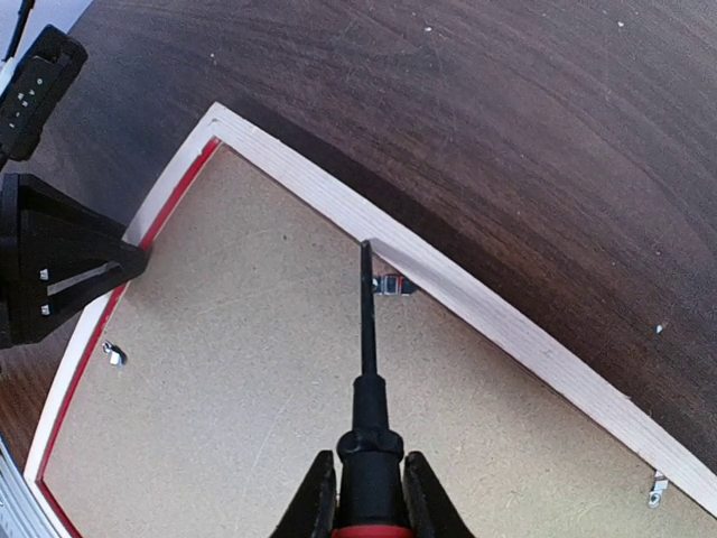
depth from camera for the surface at 420,487
Report lengths in inches. A rough figure will do.
Approximately 3 inches.
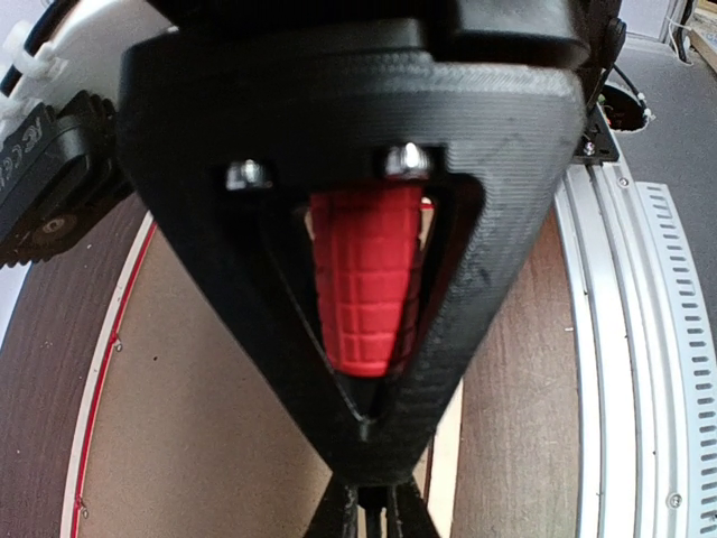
depth from camera for the surface at 307,489
Report lengths in inches. A rough figure will do.
Approximately 9 inches.
